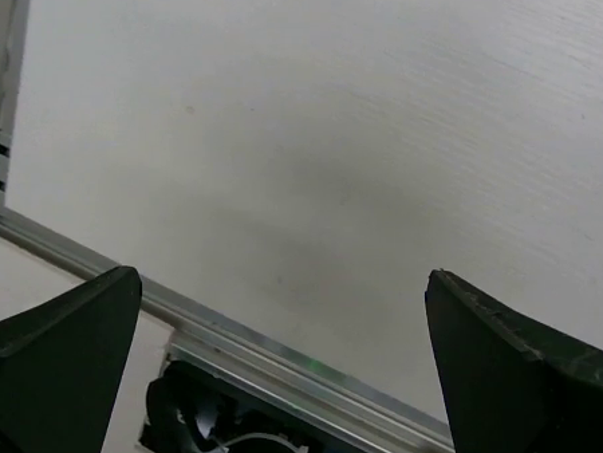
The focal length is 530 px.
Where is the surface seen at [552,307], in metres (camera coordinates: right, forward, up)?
(0.147, 0.307, -0.047)

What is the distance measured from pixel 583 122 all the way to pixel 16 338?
10.74 inches

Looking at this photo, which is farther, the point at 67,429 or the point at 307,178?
the point at 307,178

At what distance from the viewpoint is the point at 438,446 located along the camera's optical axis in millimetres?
365

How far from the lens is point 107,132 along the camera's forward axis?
0.346 meters

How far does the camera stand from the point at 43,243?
1.299ft

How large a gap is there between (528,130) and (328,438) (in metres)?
0.248

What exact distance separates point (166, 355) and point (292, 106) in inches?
8.34

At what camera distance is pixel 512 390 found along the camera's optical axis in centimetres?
9.0

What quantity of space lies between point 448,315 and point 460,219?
0.608 ft

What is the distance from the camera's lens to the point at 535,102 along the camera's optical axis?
0.888 ft

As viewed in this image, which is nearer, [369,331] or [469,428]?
[469,428]

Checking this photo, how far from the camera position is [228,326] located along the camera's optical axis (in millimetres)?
376

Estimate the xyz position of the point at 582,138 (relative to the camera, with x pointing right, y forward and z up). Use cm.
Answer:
(14.6, 27.1, 4.6)

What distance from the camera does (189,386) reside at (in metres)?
0.395

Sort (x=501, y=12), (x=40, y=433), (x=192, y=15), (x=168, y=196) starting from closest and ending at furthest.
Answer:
1. (x=40, y=433)
2. (x=501, y=12)
3. (x=192, y=15)
4. (x=168, y=196)

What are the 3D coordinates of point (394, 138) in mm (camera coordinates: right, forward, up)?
(53, 297, 50)

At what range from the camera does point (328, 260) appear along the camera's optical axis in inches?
13.20

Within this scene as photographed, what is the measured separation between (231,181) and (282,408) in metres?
0.170

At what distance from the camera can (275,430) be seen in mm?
379

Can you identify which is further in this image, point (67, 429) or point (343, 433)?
point (343, 433)

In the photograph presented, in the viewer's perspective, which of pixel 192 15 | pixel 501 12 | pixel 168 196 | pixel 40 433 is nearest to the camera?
pixel 40 433

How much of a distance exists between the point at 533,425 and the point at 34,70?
36.4 centimetres
